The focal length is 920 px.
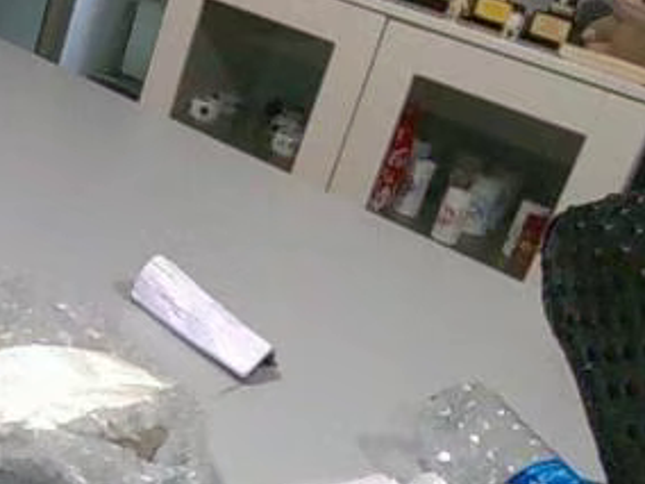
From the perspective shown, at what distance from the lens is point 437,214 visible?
1357mm

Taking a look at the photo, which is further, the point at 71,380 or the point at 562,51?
the point at 562,51

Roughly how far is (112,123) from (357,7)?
522 millimetres

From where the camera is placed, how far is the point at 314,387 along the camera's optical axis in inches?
21.05

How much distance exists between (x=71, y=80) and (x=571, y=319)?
3.120 ft

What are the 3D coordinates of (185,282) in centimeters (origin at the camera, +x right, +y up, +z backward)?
(-8.2, -2.4, -54.4)

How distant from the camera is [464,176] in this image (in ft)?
4.39

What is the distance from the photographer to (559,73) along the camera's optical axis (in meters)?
1.20

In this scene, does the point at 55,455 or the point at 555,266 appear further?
the point at 55,455

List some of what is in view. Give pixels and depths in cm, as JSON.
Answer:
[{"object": "plastic-wrapped trash", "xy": [48, 401], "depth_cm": 35.0}]

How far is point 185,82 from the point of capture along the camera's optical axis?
143.1cm

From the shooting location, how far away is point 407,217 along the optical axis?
4.517 feet

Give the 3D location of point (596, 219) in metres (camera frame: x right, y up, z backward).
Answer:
(0.028, 0.003, -0.101)

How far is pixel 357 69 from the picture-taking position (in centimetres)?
130.2

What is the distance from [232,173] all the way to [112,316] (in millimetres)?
364

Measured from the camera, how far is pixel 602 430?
99 mm

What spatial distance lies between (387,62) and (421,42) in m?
0.06

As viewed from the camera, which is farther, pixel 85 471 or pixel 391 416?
pixel 391 416
